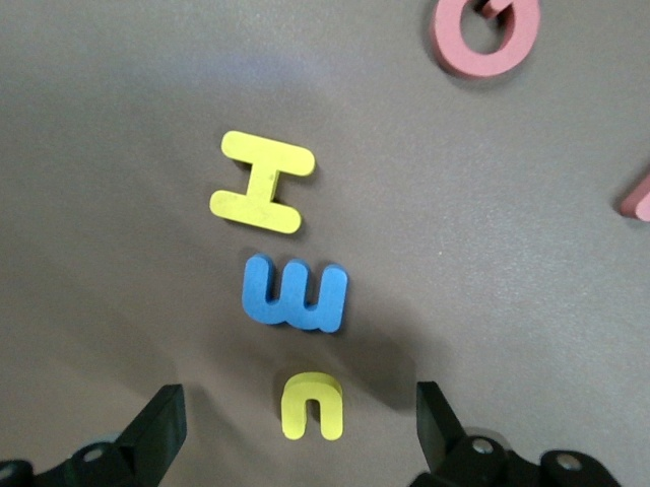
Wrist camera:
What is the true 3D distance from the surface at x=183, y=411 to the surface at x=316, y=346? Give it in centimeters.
5.6 cm

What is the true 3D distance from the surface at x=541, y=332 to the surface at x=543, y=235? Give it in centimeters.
3.7 cm

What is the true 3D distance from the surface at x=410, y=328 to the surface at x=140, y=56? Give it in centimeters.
13.9 cm

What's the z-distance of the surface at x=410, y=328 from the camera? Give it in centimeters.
15.0 cm

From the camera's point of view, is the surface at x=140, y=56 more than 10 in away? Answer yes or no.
no

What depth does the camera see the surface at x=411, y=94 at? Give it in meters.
0.136 m

